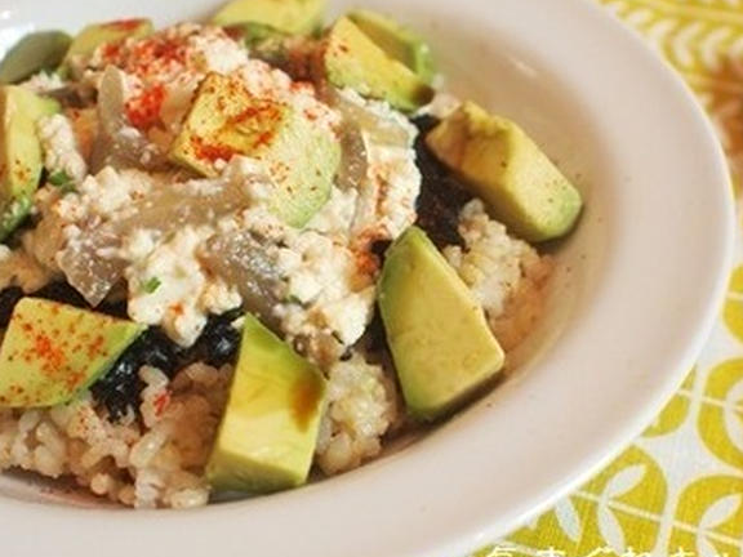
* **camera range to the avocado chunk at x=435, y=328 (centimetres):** 34.6
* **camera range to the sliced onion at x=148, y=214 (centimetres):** 35.1
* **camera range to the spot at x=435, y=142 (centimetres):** 39.9
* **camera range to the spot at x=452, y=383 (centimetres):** 34.3
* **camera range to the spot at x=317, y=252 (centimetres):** 35.5
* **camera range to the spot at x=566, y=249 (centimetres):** 39.0
